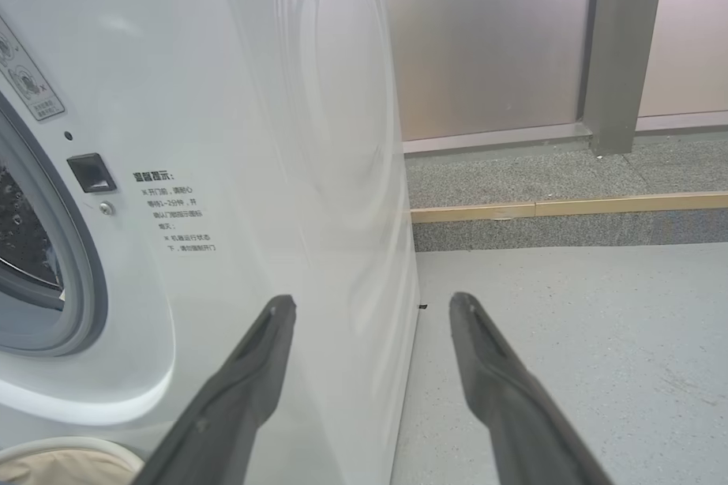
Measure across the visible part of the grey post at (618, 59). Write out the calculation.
Actual size ≈ 14.3 cm
Edge pixels: (583, 56), (646, 63)
Apparent size = √((646 − 583)² + (63 − 56)²) = 63 px
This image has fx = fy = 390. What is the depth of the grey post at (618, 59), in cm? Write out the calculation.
Depth = focal length × actual size / apparent size = 390 × 14.3 / 63 = 88.5 cm
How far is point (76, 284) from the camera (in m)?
0.281
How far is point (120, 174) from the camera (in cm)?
19.5
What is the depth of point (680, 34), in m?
0.871
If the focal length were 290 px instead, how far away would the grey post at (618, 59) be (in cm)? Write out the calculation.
Depth = focal length × actual size / apparent size = 290 × 14.3 / 63 = 65.8 cm
